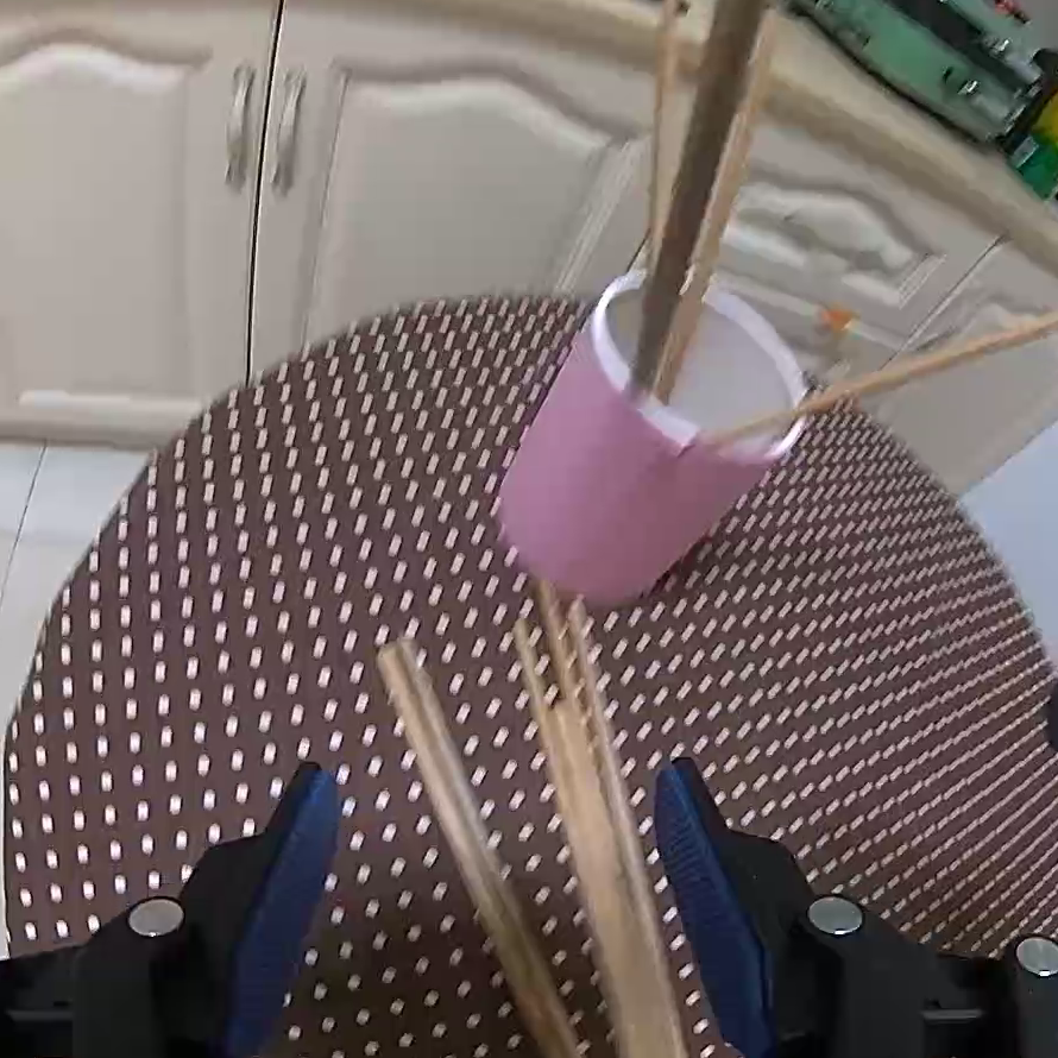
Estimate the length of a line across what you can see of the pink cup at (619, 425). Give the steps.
Real size ≈ 7.2 cm
Edges: (553, 384), (738, 499)
Size in the image = sqrt((738 - 553)^2 + (499 - 384)^2) = 218 px
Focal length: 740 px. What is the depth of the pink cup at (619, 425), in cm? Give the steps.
Depth = focal length * real size / size in the image = 740 * 7.2 / 218 = 24.4 cm
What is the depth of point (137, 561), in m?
0.253
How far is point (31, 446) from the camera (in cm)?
96.3
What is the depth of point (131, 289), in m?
0.717
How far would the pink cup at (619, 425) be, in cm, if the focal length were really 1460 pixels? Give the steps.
Depth = focal length * real size / size in the image = 1460 * 7.2 / 218 = 48.2 cm
